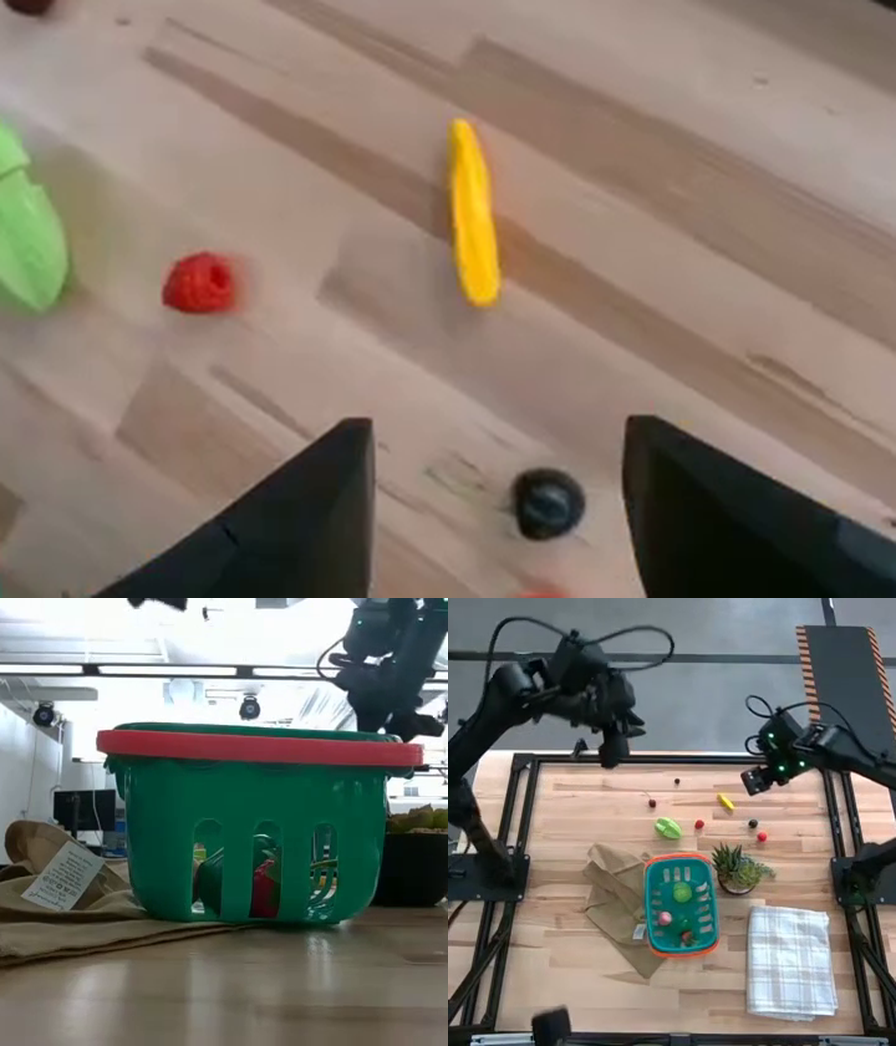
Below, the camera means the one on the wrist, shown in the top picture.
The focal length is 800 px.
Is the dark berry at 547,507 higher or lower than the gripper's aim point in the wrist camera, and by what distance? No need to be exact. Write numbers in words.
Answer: Ten centimetres down.
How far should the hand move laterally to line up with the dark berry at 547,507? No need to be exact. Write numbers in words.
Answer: Three centimetres right.
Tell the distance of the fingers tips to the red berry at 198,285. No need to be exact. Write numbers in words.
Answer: Twenty-one centimetres.
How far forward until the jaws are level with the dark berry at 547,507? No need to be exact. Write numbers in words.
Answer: Thirteen centimetres.
